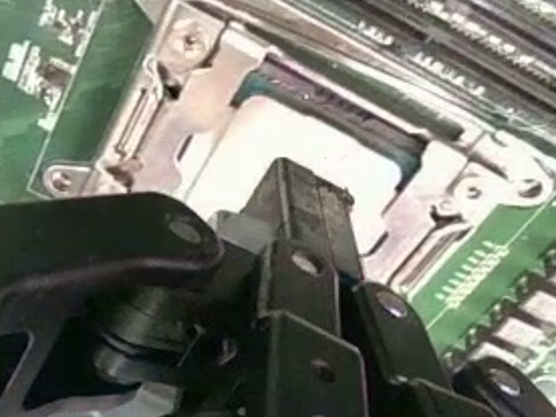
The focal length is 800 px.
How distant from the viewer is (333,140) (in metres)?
0.175

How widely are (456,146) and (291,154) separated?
1.42 inches

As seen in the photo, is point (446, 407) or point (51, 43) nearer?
point (446, 407)

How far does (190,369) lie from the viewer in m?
0.114

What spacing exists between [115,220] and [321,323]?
1.24 inches

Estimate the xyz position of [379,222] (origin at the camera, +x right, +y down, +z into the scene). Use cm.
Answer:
(2.3, 0.3, 18.7)

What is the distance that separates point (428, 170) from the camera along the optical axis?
17.8 cm

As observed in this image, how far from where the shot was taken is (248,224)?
13.9 cm

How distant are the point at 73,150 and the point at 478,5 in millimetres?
97

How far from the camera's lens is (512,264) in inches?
7.77

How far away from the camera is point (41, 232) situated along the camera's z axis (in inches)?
3.81

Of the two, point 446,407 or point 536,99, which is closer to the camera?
point 446,407

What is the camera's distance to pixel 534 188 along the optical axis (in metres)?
0.184

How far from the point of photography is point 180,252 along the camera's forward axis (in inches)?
4.30

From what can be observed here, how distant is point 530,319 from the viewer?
19.9 centimetres

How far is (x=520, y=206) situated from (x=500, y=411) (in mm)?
83

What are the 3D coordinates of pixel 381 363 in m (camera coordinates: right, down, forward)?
(0.015, 0.022, 0.112)

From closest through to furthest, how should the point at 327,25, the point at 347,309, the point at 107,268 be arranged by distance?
the point at 107,268, the point at 347,309, the point at 327,25

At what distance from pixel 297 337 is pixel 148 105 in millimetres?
91

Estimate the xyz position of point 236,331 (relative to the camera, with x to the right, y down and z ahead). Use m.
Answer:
(-0.006, 0.018, 0.116)

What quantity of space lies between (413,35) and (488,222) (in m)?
0.052

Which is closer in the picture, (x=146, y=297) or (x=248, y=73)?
(x=146, y=297)

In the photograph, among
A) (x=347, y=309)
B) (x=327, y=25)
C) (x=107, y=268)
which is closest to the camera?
(x=107, y=268)
